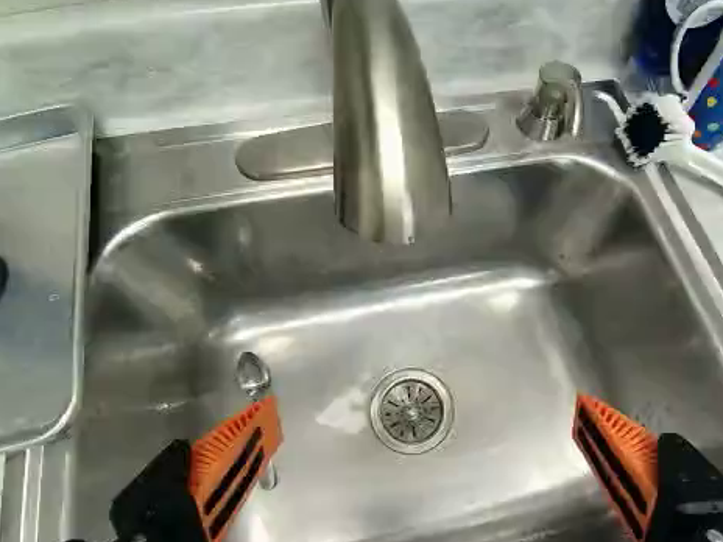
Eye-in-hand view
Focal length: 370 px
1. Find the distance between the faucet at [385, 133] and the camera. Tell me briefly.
Looks like 155 millimetres.
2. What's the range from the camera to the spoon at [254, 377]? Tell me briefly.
Somewhere near 513 millimetres.
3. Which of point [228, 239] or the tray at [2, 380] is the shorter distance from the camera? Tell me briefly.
The tray at [2, 380].
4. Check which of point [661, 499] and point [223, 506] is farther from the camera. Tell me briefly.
It would be point [223, 506].
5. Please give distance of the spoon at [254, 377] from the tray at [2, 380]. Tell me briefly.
I'd say 239 millimetres.
